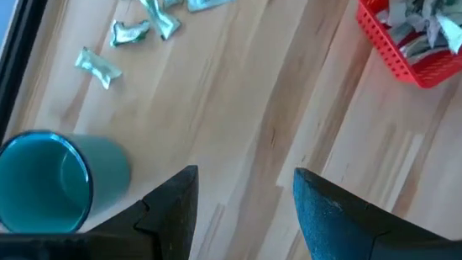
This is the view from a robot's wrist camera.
**Question:** To set a sponge in the opposite half of the image from the part of the basket at (417, 31), should the robot put it in the left or right half?
**Answer:** left

**Question:** If the teal cup at (43, 183) were pushed farther away from the gripper in the camera view, which side of the gripper would it end up on, left or right?
**Answer:** left

**Question:** To look directly at the basket at (417, 31), should a person facing the camera head-on turn left or right?
**Answer:** left

